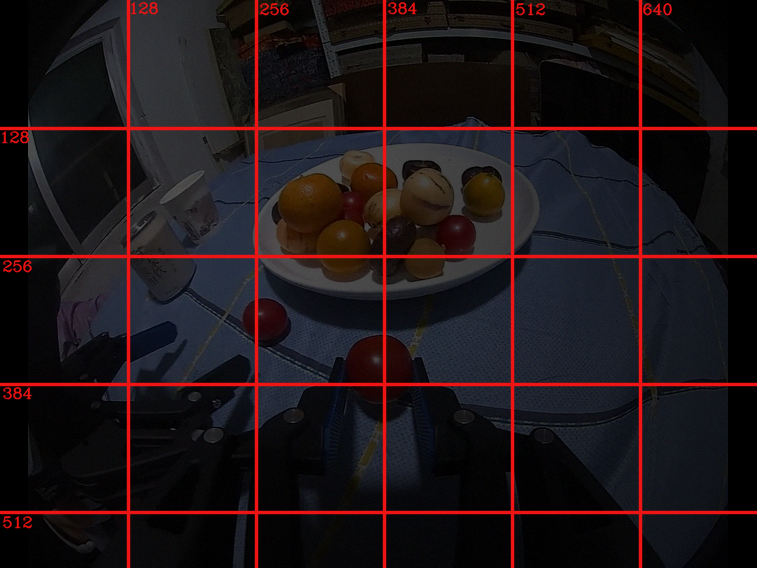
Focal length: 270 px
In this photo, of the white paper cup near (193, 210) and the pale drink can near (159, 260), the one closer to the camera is the pale drink can.
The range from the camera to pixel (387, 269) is 6.8 inches.
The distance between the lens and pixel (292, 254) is 8.5 inches.
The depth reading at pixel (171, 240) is 8.5 inches.
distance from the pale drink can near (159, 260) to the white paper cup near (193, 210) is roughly 3.7 inches
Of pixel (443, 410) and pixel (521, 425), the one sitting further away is pixel (521, 425).
